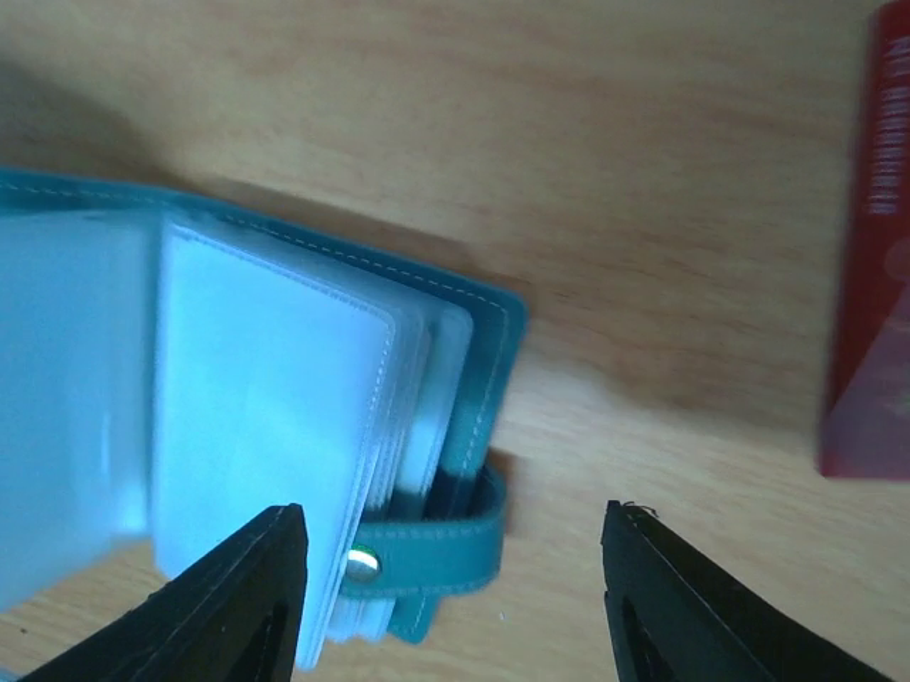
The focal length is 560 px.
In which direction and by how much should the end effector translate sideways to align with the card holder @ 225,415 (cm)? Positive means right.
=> -5.0
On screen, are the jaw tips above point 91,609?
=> yes
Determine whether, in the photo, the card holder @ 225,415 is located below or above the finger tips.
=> above
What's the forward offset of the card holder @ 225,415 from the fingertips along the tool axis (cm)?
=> 3.0
